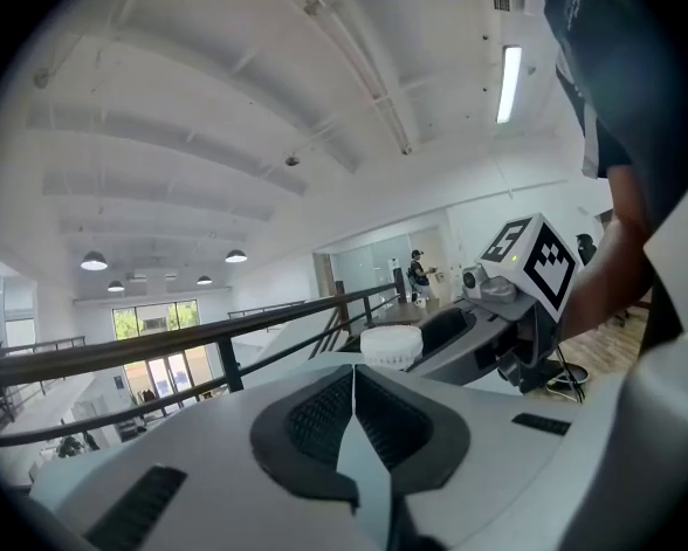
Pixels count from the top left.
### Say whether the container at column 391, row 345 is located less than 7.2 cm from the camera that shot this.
No

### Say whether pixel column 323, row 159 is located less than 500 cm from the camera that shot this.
Yes

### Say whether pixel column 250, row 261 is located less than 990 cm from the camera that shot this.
Yes

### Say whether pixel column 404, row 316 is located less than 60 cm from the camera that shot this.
No

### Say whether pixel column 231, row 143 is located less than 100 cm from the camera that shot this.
No

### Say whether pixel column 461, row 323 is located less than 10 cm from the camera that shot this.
No

